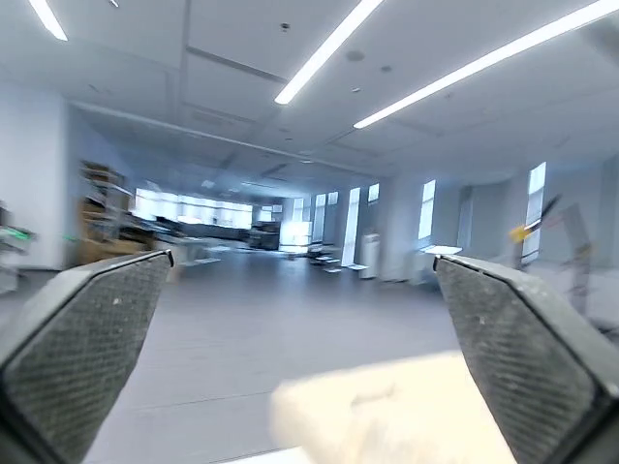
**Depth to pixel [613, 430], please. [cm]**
3.9 centimeters

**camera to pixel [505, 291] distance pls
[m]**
0.061 meters

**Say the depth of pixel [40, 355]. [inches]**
1.8 inches

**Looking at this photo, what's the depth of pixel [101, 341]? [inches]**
2.4 inches

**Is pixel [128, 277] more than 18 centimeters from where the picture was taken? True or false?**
False

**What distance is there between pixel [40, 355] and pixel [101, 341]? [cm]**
1.5 centimeters

